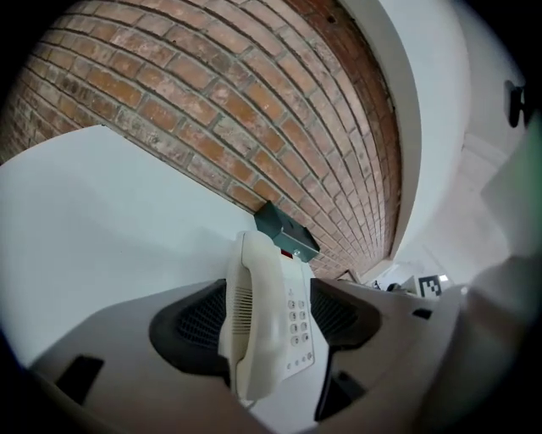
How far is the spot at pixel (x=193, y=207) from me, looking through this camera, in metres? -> 0.263 m
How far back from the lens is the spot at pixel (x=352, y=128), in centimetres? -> 34.0 cm
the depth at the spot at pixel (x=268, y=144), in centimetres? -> 31.8 cm
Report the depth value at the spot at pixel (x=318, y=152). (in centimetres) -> 36.7 cm
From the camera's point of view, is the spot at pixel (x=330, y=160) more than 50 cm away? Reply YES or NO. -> NO
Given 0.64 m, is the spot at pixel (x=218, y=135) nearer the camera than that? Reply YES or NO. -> YES
